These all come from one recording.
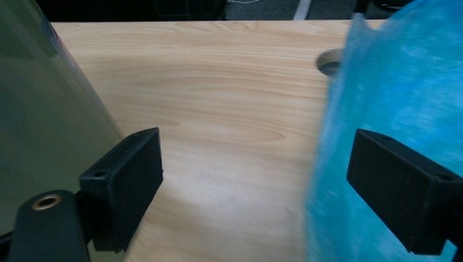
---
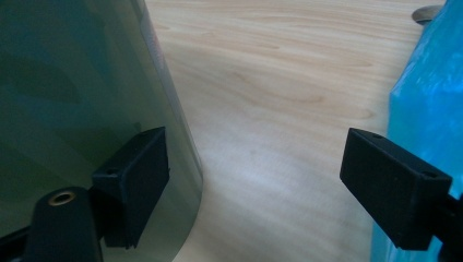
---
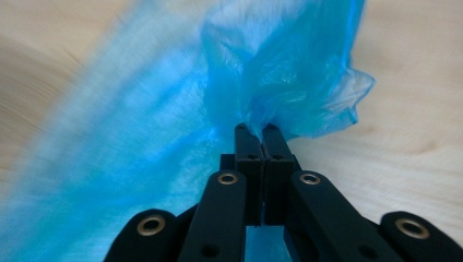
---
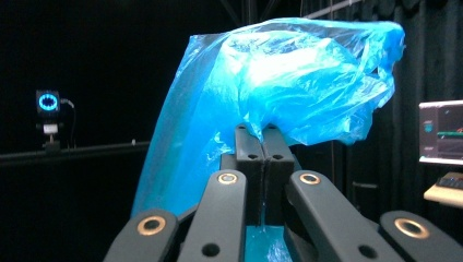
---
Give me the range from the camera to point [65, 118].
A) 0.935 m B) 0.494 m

A

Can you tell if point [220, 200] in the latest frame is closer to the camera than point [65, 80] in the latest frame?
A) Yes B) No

A

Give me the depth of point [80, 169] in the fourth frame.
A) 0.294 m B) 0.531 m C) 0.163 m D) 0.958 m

D

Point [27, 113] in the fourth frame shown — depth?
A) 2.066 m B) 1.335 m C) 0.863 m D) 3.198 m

C

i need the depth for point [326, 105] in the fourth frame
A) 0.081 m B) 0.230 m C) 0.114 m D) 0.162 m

C

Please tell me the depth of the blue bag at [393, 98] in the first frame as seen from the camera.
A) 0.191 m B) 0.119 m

A

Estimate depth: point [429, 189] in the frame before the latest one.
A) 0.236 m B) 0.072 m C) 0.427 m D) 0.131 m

D

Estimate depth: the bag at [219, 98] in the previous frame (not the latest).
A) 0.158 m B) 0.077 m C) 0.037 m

A

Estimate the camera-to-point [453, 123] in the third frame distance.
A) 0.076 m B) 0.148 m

B

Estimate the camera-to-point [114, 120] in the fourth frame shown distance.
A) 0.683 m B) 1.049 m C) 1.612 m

B

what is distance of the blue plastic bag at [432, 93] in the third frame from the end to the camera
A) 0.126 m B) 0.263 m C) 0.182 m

C

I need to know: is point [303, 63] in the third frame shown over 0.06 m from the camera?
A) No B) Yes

B

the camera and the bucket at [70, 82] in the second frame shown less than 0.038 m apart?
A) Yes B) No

B

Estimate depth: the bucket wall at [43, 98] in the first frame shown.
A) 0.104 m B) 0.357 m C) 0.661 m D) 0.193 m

A

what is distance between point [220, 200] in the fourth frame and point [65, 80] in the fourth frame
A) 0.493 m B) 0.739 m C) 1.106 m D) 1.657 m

C

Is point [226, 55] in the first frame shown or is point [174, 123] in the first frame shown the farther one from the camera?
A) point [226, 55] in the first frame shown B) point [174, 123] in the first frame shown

A

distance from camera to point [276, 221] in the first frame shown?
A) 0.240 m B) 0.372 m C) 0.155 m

C

